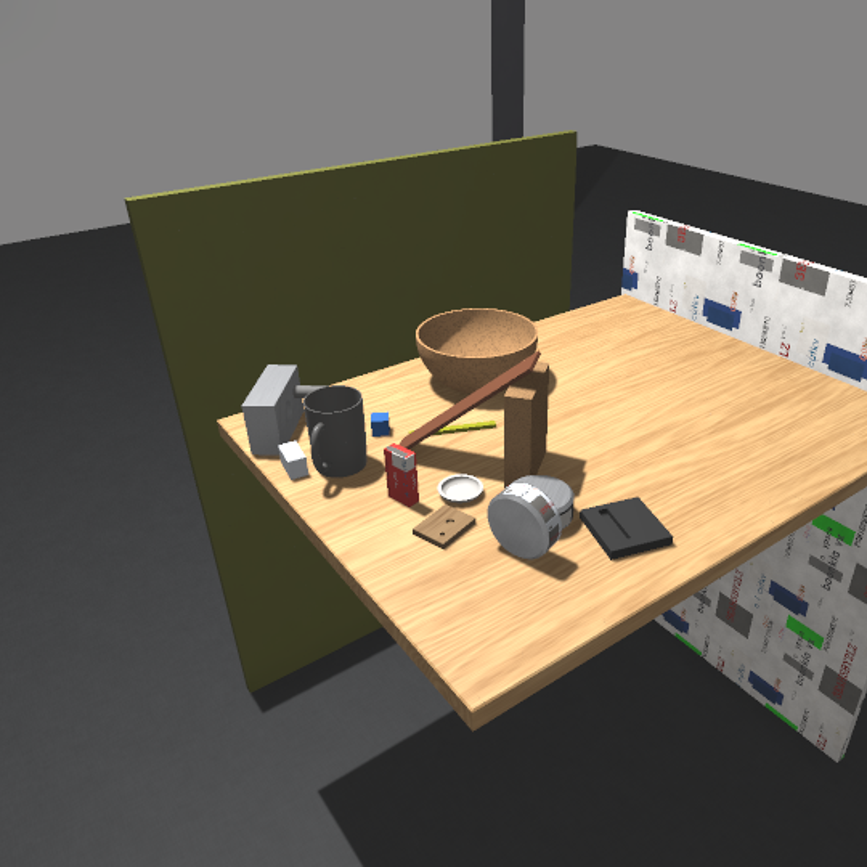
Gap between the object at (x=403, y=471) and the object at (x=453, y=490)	2.5 cm
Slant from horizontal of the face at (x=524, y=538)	90 degrees
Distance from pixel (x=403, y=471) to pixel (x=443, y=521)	7.9 cm
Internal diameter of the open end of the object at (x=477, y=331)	18.7 cm
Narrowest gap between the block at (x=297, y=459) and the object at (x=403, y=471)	12.4 cm
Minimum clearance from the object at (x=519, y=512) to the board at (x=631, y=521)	5.5 cm
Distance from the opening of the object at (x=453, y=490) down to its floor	0.8 cm
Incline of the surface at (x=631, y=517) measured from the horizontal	0 degrees
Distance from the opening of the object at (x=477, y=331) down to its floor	8.2 cm
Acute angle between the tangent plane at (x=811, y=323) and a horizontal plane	90 degrees
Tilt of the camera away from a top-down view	59 degrees
